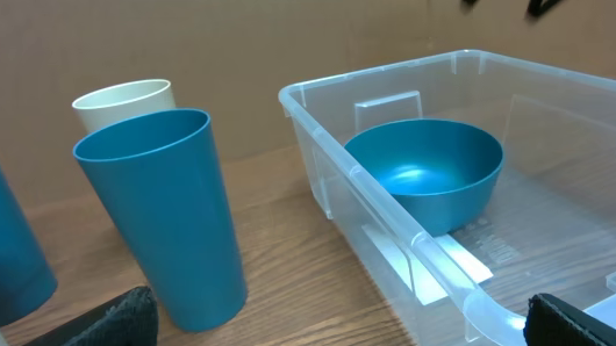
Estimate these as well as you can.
Is the dark blue tall cup @ x=148, y=159's width bigger than 20 cm? True or false?
Answer: False.
how long is the dark blue tall cup @ x=148, y=159 actually, not in the image
Report lengths in cm. Number only.
Answer: 18
